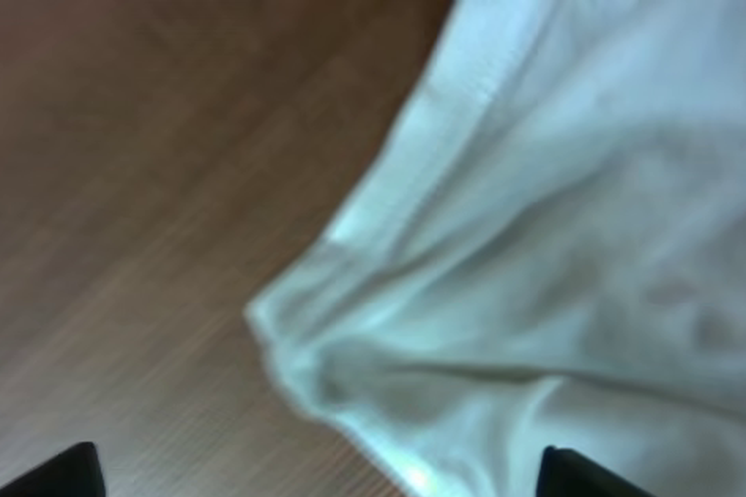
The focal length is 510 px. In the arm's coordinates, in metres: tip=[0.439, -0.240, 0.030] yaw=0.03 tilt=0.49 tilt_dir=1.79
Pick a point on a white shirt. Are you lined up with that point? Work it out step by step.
White shirt: pixel (589, 235)
Spot straight below the gripper: (346, 421)
Error right in the picture ≈ 0.061 m
Error up in the picture ≈ 0.048 m
Picture right, in the arm's axes = (cos(yaw), sin(yaw)) = (cos(0.03), sin(0.03)) = (1.000, 0.030)
Picture up, in the arm's axes = (-sin(yaw), cos(yaw)) = (-0.030, 1.000)
Move = error right × picture right + error up × picture up = 0.061 × (1.000, 0.030) + 0.048 × (-0.030, 1.000) = (0.060, 0.050) m
New position = tip + move = (0.439, -0.240) + (0.060, 0.050) = (0.499, -0.190) m
Distance to move = √(0.060² + 0.050²) = 0.078 m
Lined up (within 0.02 m)? 0.078 ≥ 0.02, so no
